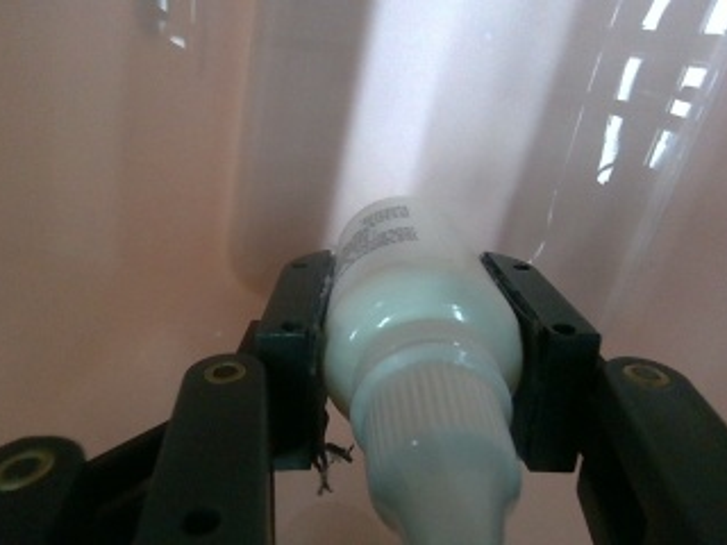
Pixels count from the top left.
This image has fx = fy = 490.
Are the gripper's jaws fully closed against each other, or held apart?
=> The jaws are held apart, closed onto an object between them.
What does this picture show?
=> A black two-fingered gripper holds a small white bottle with a ribbed, pointed cap in front of a shiny, pale pinkish surface.
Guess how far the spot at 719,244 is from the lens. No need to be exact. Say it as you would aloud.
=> sixteen centimetres
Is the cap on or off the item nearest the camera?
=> The cap is on.
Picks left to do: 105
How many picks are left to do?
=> 105 picks
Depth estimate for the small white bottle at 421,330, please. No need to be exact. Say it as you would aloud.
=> seven centimetres
